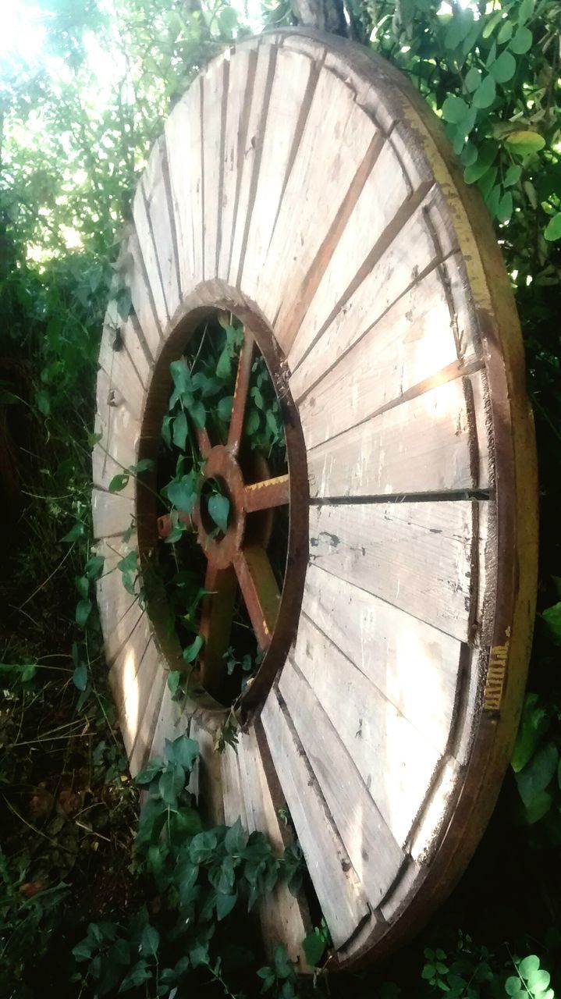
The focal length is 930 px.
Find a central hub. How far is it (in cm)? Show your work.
Position in the image: (236, 498)
Edge pixels: (220, 567), (221, 445)
Size in pixels = √((221 − 220)² + (567 − 445)²) = 122 px
Physical size ≈ 28.5 cm
Depth = focal length × physical size ÷ size in pixels = 930 × 28.5 ÷ 122 = 217.3 cm
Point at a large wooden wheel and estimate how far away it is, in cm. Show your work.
Position in the image: (365, 478)
Edge pixels: (296, 30), (379, 953)
Size in pixels = √((379 − 296)² + (953 − 30)²) = 927 px
Physical size ≈ 159.6 cm
Depth = focal length × physical size ÷ size in pixels = 930 × 159.6 ÷ 927 = 160.1 cm
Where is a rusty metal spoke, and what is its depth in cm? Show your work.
Position in the image: (217, 624)
Edge pixels: (211, 693), (221, 568)
Size in pixels = √((221 − 211)² + (693 − 568)²) = 125 px
Physical size ≈ 31.1 cm
Depth = focal length × physical size ÷ size in pixels = 930 × 31.1 ÷ 125 = 231.4 cm
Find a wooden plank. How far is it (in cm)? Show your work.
Position in the image: (314, 200)
Edge pixels: (285, 352), (346, 88)
Size in pixels = √((346 − 285)² + (352 − 88)²) = 271 px
Physical size ≈ 48.7 cm
Depth = focal length × physical size ÷ size in pixels = 930 × 48.7 ÷ 271 = 167.1 cm
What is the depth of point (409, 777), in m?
1.460
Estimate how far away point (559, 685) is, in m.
1.534
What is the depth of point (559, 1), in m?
1.419
